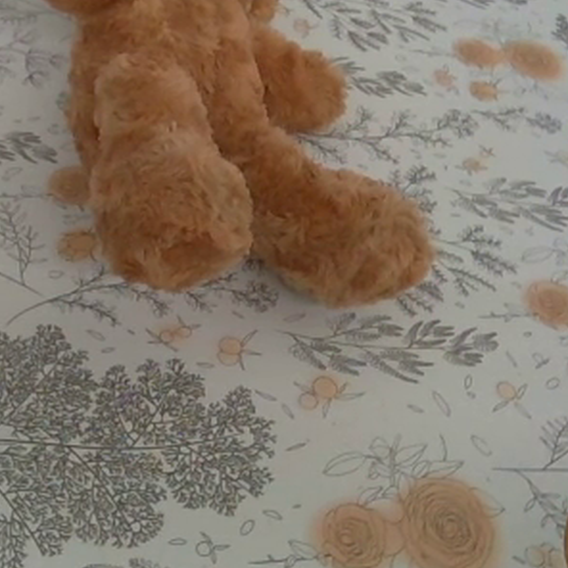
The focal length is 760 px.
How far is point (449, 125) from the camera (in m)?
0.470
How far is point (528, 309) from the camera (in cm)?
39.4
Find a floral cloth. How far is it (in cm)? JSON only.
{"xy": [102, 482], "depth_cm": 31.7}
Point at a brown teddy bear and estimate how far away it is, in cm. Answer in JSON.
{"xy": [190, 96], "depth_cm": 33.7}
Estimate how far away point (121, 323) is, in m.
0.363
